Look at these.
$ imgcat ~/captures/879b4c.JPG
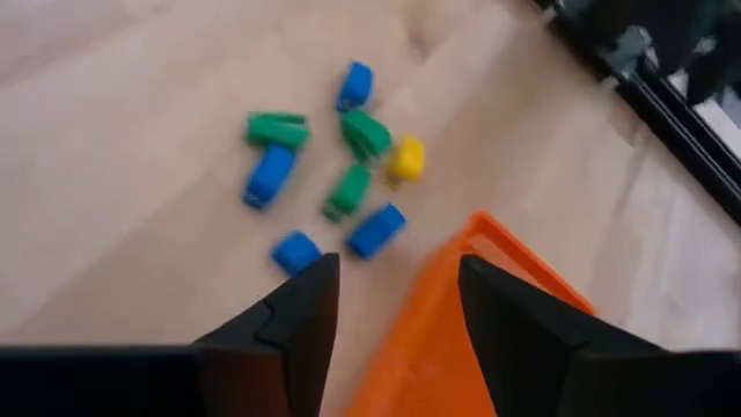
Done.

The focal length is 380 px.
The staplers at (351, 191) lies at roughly 23.2 centimetres from the camera.
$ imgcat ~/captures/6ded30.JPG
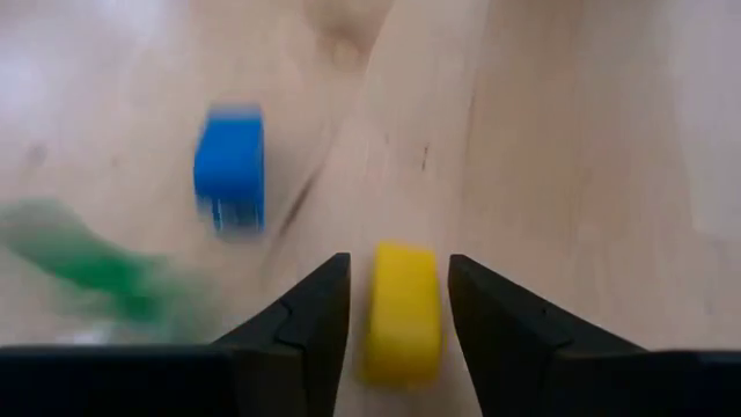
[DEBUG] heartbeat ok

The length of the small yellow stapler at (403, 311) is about 4.0 centimetres.
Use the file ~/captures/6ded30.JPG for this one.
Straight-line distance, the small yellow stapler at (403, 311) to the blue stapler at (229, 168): 6.4 centimetres.
